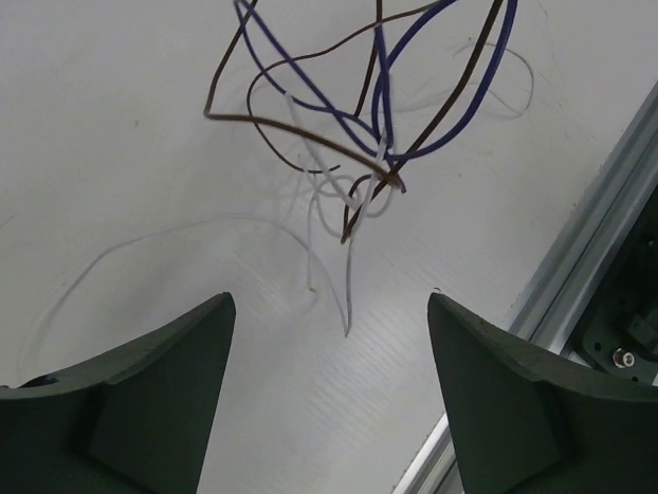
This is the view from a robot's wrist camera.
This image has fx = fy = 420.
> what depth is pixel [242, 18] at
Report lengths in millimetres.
Maybe 262 millimetres.
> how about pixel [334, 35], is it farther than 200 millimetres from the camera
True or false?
true
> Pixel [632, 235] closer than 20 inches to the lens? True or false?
true
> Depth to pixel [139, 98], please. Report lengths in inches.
9.5 inches.
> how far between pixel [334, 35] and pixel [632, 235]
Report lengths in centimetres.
The distance is about 26.6 centimetres.
